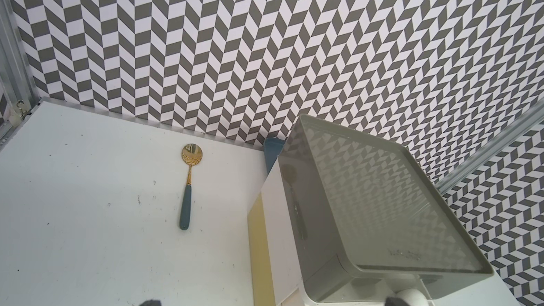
the gold spoon at pixel (191, 153) distance to camera	19.0 inches
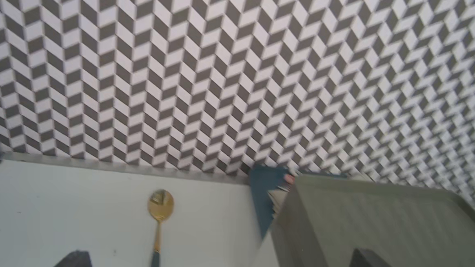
the gold spoon distance to camera	17.9 inches
